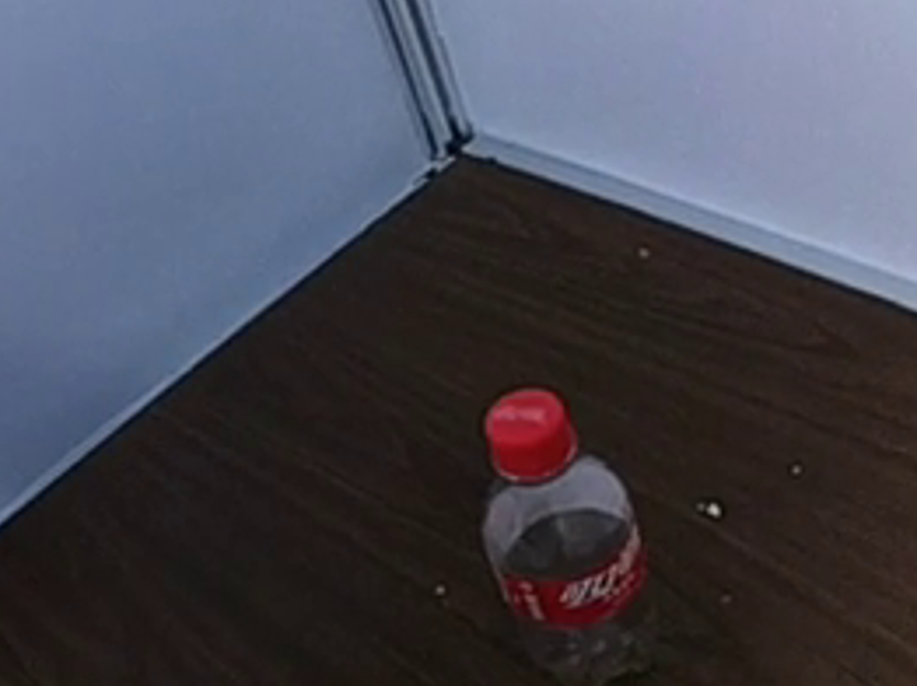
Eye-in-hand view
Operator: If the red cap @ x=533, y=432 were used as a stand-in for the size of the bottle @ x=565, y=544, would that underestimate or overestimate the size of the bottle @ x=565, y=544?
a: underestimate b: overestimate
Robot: a
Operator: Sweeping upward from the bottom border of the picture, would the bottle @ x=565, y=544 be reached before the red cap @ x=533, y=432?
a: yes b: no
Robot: a
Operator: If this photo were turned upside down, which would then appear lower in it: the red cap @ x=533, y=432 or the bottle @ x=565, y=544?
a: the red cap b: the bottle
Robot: a
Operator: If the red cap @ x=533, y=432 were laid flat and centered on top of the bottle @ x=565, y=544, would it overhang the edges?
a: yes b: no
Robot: b
